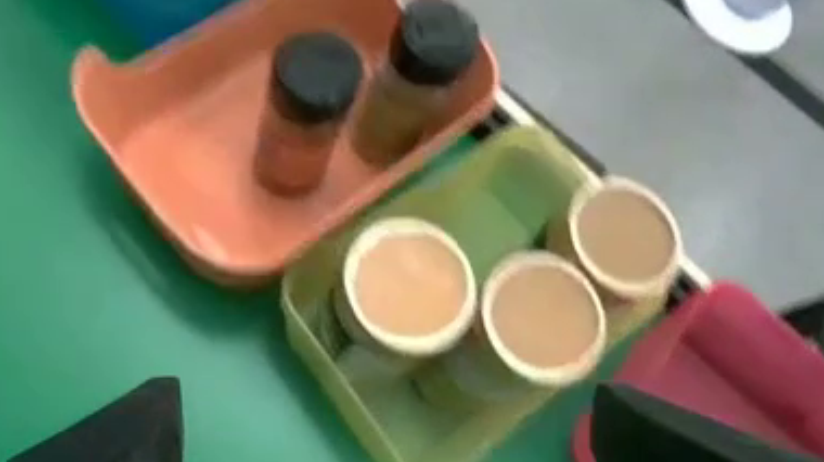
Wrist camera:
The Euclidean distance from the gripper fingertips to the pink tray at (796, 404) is 41.7 cm.
